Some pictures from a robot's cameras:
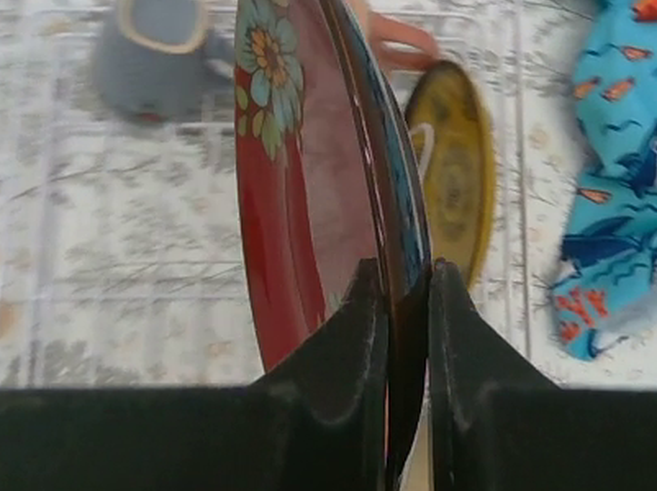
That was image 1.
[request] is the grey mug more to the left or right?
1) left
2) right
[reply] 1
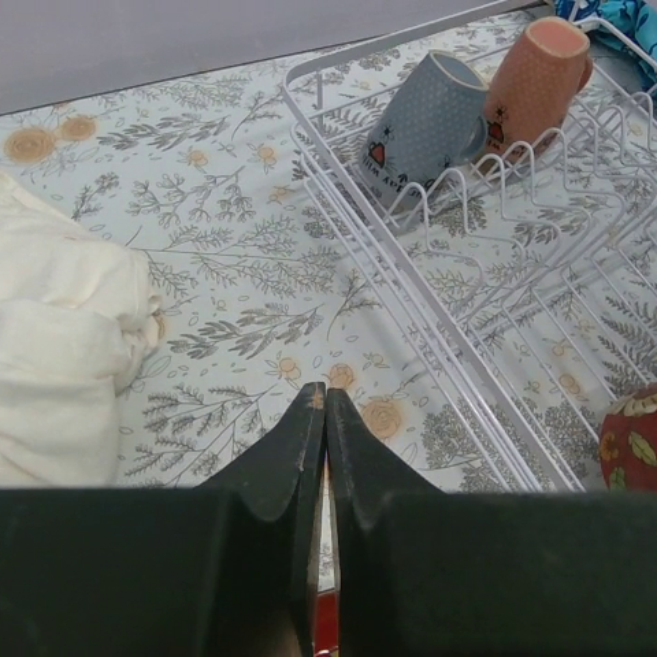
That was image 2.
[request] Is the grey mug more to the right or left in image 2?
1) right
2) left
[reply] 1
